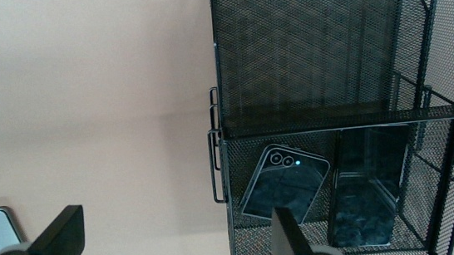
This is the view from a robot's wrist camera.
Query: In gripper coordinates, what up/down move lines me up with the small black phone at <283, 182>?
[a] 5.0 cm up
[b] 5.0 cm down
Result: b
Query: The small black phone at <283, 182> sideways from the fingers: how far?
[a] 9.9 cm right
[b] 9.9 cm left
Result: a
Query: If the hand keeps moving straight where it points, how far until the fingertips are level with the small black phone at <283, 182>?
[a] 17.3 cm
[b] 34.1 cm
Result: a
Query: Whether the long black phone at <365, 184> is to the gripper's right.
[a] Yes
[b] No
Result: a
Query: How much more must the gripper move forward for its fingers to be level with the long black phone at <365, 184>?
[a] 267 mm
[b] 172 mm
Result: b
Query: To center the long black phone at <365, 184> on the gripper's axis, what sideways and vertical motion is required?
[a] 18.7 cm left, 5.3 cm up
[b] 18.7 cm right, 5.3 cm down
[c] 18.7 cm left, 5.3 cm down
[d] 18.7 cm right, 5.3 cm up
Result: b
